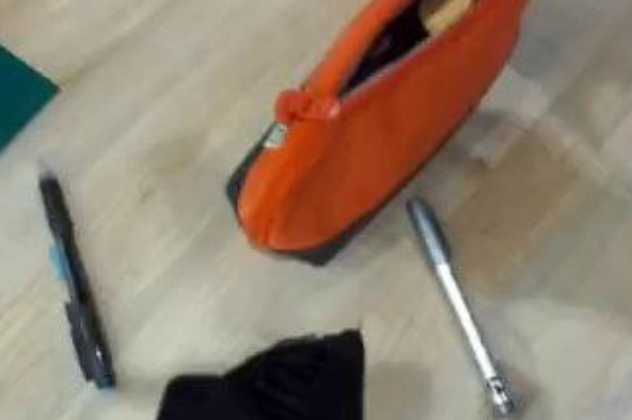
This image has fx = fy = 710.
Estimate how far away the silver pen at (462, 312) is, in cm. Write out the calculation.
Real size ≈ 14.0 cm
Edges: (415, 199), (505, 414)
Size in pixels = √((505 - 415)² + (414 - 199)²) = 233 px
Depth = focal length · real size / size in pixels = 710 · 14.0 / 233 = 42.7 cm
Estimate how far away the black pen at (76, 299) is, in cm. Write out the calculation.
Real size ≈ 13.1 cm
Edges: (40, 174), (103, 388)
Size in pixels = √((103 - 40)² + (388 - 174)²) = 223 px
Depth = focal length · real size / size in pixels = 710 · 13.1 / 223 = 41.7 cm
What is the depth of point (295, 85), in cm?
45.2
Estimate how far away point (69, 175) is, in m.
0.425
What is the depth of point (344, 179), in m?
0.371
